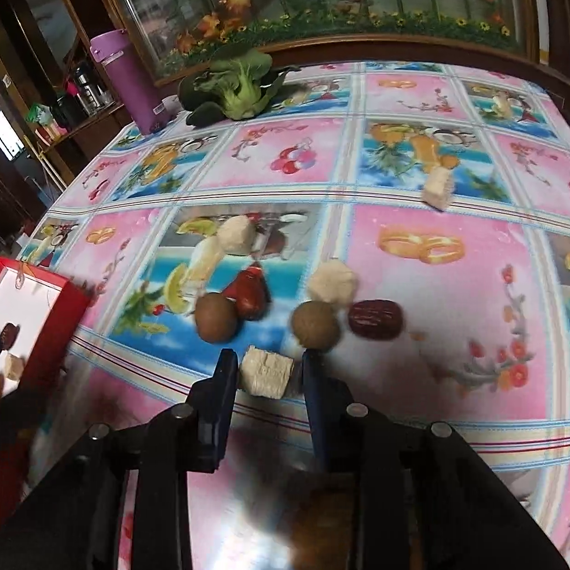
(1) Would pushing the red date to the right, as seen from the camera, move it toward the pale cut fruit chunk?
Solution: No.
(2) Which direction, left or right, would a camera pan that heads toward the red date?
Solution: Right.
